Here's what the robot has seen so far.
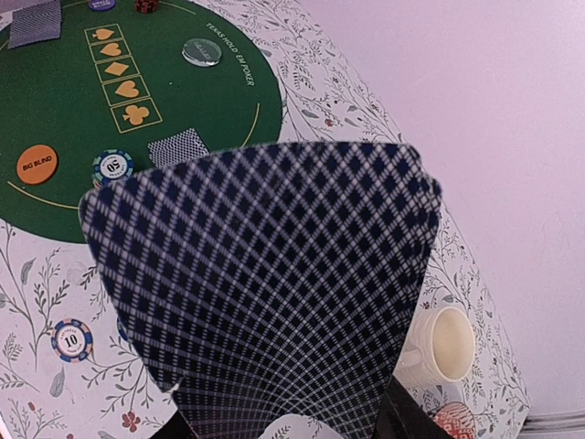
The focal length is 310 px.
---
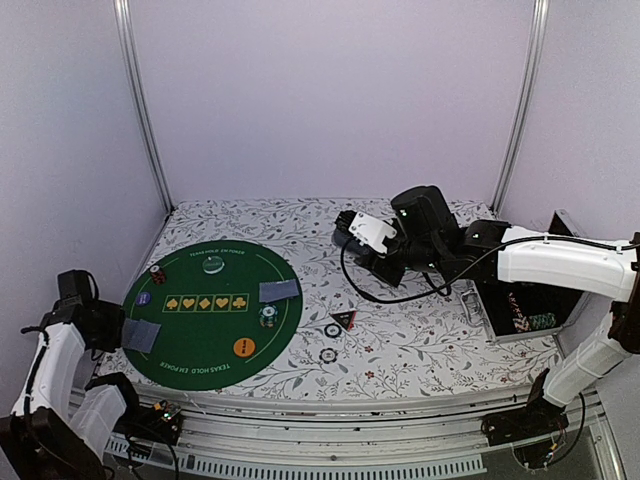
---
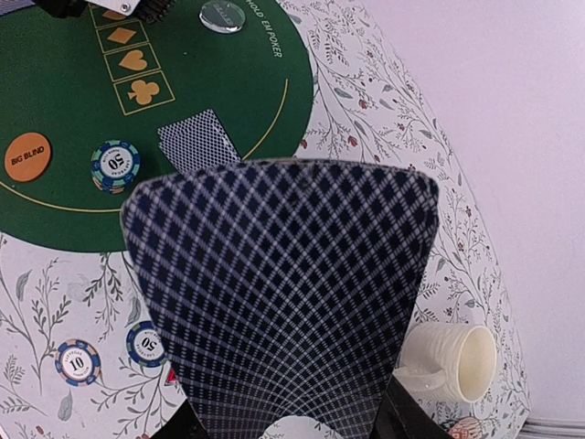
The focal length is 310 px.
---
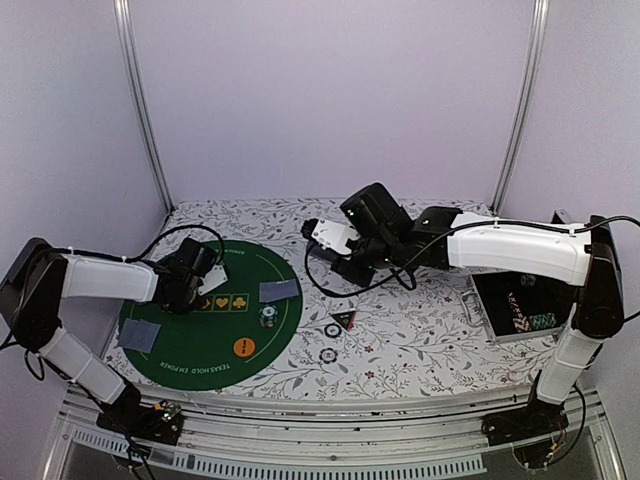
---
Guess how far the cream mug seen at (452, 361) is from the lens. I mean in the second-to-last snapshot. Close to 26.5 cm.
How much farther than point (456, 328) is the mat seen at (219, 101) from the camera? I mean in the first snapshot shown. 6.3 cm.
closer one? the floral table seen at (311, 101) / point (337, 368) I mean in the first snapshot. Point (337, 368).
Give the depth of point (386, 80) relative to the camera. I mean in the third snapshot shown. 46.1 cm from the camera.
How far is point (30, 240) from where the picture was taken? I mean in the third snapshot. Point (30, 240) sits about 19.7 cm away.
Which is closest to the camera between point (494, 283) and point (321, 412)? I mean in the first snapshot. Closer: point (321, 412)
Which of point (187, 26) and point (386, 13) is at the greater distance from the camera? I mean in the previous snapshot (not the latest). Point (386, 13) sits farther back.
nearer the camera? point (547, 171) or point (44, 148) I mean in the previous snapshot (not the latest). Looks like point (44, 148).
